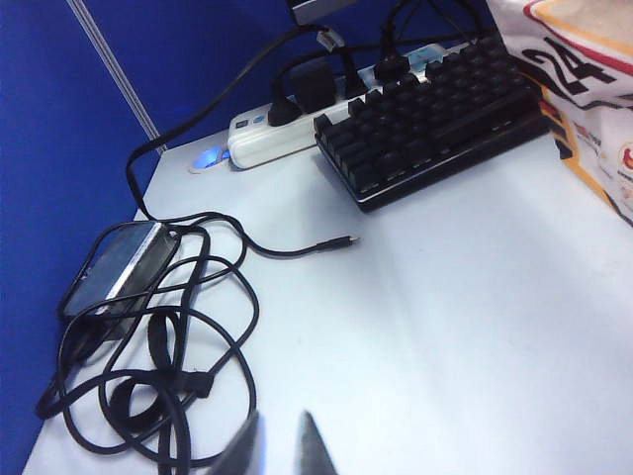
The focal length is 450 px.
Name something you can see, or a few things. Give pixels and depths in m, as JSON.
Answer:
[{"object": "power strip", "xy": [272, 139], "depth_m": 0.502}, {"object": "table", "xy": [464, 327], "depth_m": 0.256}, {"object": "adapter", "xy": [120, 266], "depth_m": 0.371}, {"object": "paper bag", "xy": [584, 80], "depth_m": 0.236}]

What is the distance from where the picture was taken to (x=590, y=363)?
0.710 feet

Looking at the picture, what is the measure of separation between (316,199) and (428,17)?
0.322 meters

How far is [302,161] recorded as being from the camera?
1.604 ft

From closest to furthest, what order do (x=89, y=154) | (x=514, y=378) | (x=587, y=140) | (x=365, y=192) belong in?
(x=514, y=378) < (x=587, y=140) < (x=365, y=192) < (x=89, y=154)

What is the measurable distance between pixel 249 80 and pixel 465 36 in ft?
0.934

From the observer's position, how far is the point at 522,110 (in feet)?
1.215

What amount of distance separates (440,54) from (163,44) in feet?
1.136

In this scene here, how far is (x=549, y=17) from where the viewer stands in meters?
0.232

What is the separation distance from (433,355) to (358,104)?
284 millimetres

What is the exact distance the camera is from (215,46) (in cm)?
58.6

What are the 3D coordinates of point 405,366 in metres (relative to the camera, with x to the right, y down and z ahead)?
(0.044, 0.071, 0.248)

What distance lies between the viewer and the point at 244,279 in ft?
1.137

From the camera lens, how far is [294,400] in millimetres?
255

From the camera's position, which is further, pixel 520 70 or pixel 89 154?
pixel 89 154

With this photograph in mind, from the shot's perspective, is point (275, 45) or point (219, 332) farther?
point (275, 45)

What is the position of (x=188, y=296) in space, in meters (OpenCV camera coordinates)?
(-0.106, 0.045, 0.349)

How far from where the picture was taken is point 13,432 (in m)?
0.276
